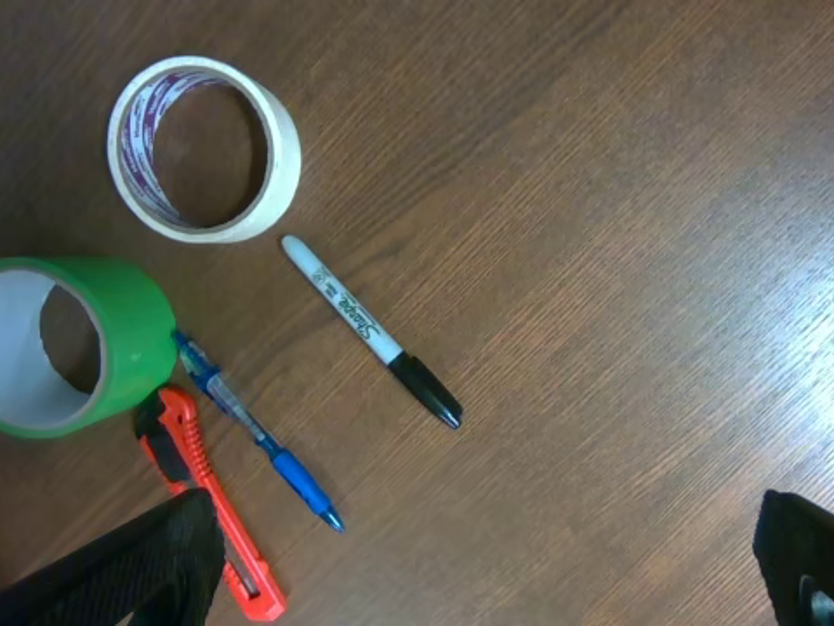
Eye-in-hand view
Prompt: How far is it from the fingertips to the white tape at (176, 75) (centimeters)? No need to be exact.
Response: 29

